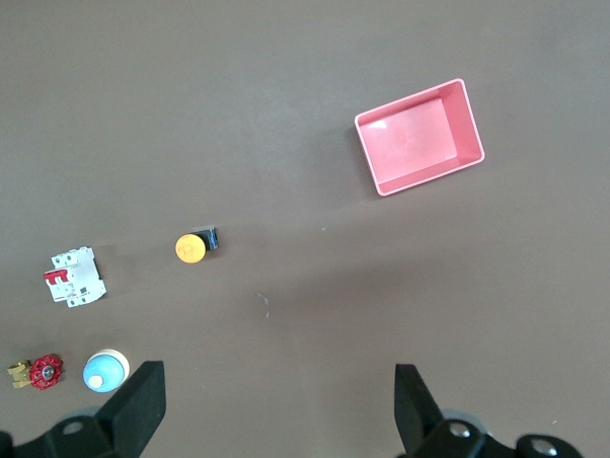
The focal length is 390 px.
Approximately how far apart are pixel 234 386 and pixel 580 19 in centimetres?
73.7

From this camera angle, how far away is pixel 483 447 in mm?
99

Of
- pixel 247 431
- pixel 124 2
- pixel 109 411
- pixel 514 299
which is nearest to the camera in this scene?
pixel 109 411

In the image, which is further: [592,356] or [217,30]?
[592,356]

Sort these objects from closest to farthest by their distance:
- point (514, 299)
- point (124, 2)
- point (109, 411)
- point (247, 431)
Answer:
point (109, 411)
point (124, 2)
point (514, 299)
point (247, 431)

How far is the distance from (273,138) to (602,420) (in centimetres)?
69.0

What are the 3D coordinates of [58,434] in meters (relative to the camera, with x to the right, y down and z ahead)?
(-0.065, 0.054, 0.103)

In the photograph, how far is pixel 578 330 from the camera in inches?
23.67

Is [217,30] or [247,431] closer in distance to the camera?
[217,30]

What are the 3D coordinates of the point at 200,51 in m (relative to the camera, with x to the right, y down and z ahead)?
(-0.147, -0.250, 0.550)

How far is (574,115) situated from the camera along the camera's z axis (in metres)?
0.55

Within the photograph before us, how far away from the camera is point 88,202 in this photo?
1.918 feet

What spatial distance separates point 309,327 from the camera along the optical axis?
23.92 inches

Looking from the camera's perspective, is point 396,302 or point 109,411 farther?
point 396,302

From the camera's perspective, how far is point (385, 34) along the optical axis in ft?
1.78

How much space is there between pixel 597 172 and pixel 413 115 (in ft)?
0.94

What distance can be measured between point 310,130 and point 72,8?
0.37m

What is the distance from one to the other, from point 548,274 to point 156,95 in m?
0.64

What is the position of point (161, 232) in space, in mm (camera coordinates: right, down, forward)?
(-215, 5, 590)

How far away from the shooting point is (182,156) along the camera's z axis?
57.3cm

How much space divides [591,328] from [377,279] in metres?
0.35

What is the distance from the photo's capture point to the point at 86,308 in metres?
0.61

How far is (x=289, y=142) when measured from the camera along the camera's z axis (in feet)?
1.86
